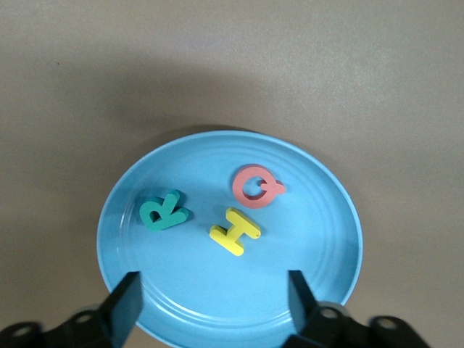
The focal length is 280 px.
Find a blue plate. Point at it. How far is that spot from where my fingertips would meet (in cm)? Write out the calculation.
Where the fingertips would meet: at (215, 277), depth: about 16.4 cm
Blue plate: at (210, 297), depth: about 24.1 cm
Forward = object depth - fingertip depth = 24.1 - 16.4 = 7.7 cm
Right of the fingertips: about -0.9 cm
Down from the fingertips: about 4.6 cm
Straight-line distance = sqrt(forward^2 + right^2 + down^2) = sqrt(7.7^2 + (-0.9)^2 + 4.6^2) = 9.0 cm
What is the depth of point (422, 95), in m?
0.191
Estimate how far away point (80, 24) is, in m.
0.182
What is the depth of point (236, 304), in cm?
24.2
